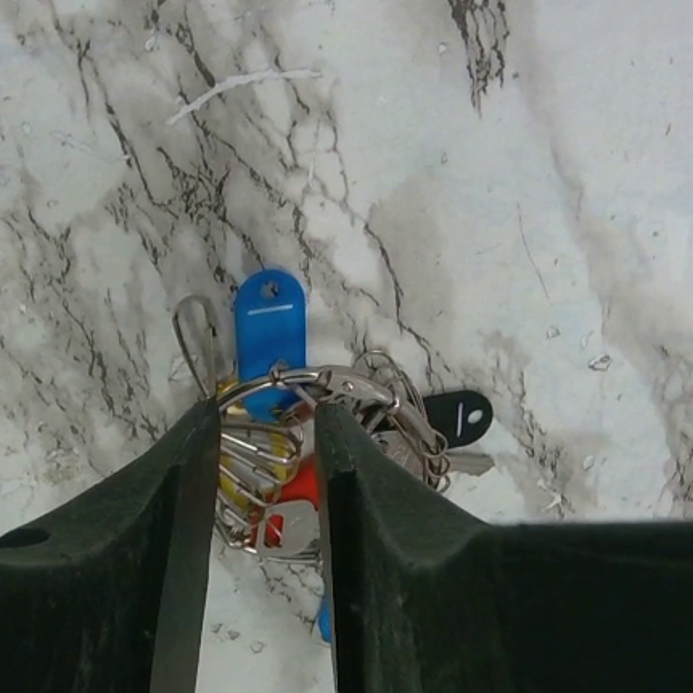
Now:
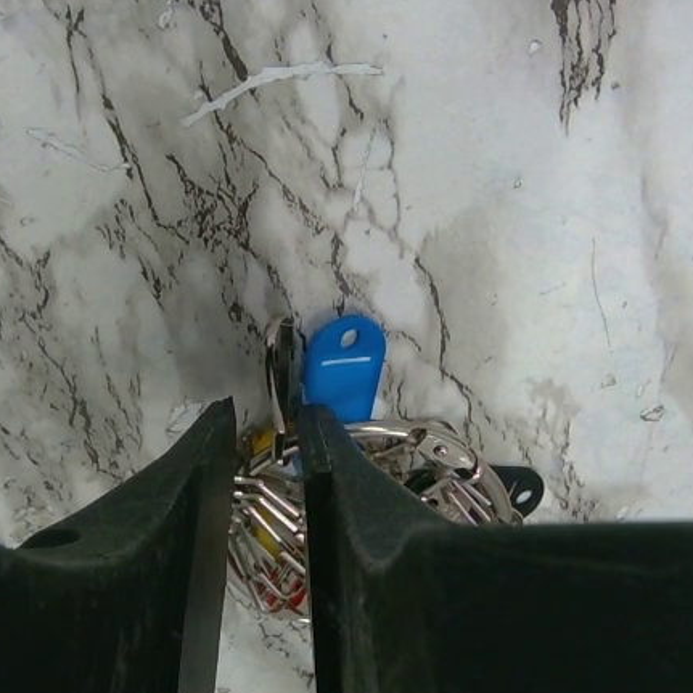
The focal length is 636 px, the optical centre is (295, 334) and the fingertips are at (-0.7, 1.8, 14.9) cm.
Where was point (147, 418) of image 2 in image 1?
[152, 368]
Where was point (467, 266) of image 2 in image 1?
[410, 230]
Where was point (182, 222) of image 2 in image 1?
[172, 201]
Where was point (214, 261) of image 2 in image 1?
[199, 232]
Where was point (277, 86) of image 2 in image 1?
[239, 90]
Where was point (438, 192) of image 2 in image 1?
[377, 168]
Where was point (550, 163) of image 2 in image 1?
[469, 141]
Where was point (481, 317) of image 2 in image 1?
[428, 275]
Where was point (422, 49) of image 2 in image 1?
[350, 54]
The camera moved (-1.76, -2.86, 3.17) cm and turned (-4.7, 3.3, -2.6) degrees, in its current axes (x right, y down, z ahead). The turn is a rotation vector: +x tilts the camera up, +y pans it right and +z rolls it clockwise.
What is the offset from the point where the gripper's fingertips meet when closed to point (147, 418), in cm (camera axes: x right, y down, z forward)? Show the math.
In image 1: (152, 368)
Lens distortion: small
Without the rotation = (152, 368) rotated by (4.7, -3.3, 2.6) degrees = (113, 308)
Parallax in y = 308 - 418 = -110 px
Pixels from centre = 308 - 334 = -26 px
Depth = (focal length * move down - pixels from centre * move ahead) / parallax = (636 * (-2.86) - (-26) * 3.17) / (-110) = (-1818.96 - (-82.42)) / (-110) = -1736.54 / (-110) = 15.8 cm
Right of the camera = (x - centre x) * depth / focal length = (147 - 295) * 15.8 / 636 = -3.7 cm
Down from the camera = (y - centre y) * depth / focal length = (418 - 334) * 15.8 / 636 = 2.1 cm
Offset = (right, down, depth) - fingertips = (-3.7, 2.1, 15.8) - (-0.7, 1.8, 14.9) = (-3.0, 0.3, 0.9) cm
Between the fingers? maybe
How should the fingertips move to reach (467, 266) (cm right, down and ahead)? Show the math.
In image 1: (410, 230)
Lens distortion: small
Without the rotation = (410, 230) rotated by (4.7, -3.3, 2.6) degrees = (380, 181)
Parallax in x = 380 - 467 = -87 px
Pixels from centre = 380 - 295 = 85 px
Depth = (focal length * move right - pixels from centre * move ahead) / parallax = (636 * (-1.76) - 85 * 3.17) / (-87) = (-1119.36 - 269.45) / (-87) = -1388.81 / (-87) = 16.0 cm
Right of the camera = (x - centre x) * depth / focal length = (467 - 295) * 16.0 / 636 = 4.3 cm
Down from the camera = (y - centre y) * depth / focal length = (266 - 334) * 16.0 / 636 = -1.7 cm
Offset = (right, down, depth) - fingertips = (4.3, -1.7, 16.0) - (-0.7, 1.8, 14.9) = (5.0, -3.5, 1.1) cm
Between the fingers? no
